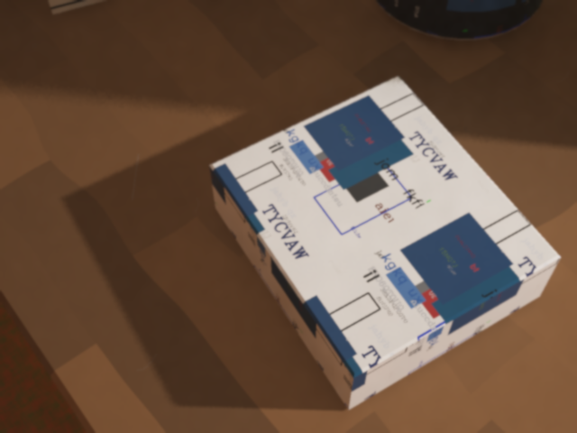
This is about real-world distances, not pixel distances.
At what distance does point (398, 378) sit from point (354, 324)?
28 millimetres

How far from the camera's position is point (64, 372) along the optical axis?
0.831 ft

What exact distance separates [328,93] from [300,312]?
103mm

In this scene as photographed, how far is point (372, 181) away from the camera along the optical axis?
0.848 feet

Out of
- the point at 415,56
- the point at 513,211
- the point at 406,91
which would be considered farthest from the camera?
the point at 415,56

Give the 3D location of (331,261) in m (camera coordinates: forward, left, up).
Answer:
(0.243, -0.013, -0.013)

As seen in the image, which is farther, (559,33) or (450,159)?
(559,33)

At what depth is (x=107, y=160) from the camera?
0.297 metres

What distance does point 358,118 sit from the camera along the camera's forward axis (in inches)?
10.71

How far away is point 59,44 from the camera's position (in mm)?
328

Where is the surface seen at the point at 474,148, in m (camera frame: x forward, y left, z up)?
(0.298, -0.067, 0.025)

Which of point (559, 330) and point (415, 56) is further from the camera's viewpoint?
point (415, 56)

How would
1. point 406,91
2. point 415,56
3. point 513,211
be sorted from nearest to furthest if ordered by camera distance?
point 513,211 < point 406,91 < point 415,56

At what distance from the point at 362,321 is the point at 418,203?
0.044 metres

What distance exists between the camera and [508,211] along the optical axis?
25.2 centimetres

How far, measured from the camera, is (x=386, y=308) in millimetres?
235

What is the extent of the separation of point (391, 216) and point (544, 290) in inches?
2.32

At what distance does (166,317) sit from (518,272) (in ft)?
0.358

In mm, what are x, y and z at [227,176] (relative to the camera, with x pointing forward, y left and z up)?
(260, 19, 13)

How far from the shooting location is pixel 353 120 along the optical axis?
272mm

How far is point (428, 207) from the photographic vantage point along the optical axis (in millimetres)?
253

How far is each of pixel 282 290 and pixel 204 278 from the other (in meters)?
0.032

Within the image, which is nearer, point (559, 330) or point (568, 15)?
point (559, 330)
